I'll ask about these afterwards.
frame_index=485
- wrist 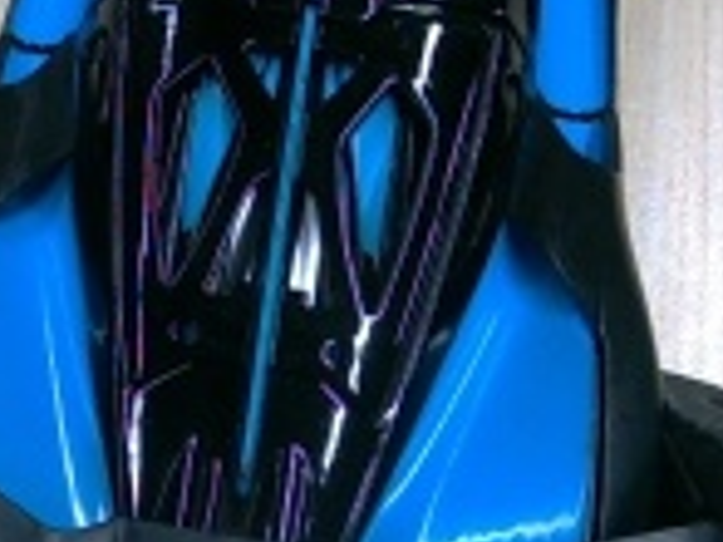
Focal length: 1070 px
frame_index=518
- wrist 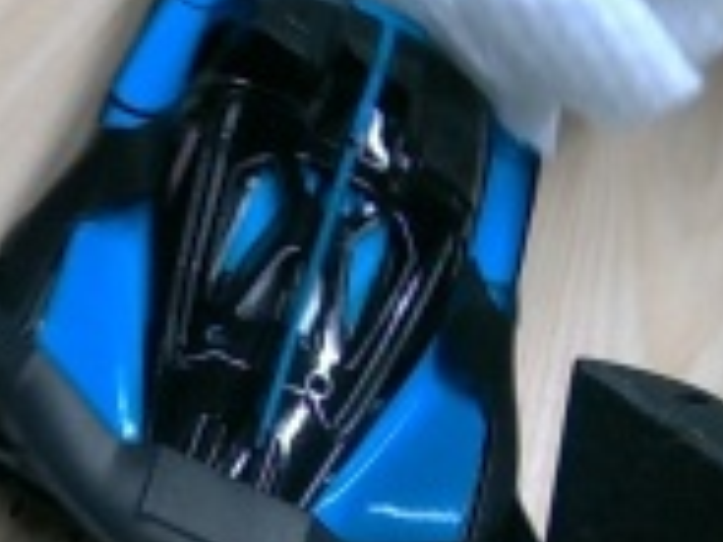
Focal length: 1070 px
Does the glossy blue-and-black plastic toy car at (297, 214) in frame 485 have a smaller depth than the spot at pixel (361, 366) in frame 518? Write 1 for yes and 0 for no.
1
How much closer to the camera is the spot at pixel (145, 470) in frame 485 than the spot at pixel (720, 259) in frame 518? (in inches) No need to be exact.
6 inches
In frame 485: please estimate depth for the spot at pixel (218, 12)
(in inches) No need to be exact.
3 inches
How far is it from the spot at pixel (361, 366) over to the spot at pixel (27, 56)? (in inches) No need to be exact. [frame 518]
3 inches
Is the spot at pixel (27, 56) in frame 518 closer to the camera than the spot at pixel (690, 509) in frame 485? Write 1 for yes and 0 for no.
0
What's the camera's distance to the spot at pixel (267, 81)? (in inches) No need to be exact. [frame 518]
6 inches
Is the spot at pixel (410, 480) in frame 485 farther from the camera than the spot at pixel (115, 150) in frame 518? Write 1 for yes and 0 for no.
0
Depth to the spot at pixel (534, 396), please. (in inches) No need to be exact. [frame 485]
3 inches
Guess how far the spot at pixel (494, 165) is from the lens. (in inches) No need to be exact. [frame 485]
3 inches
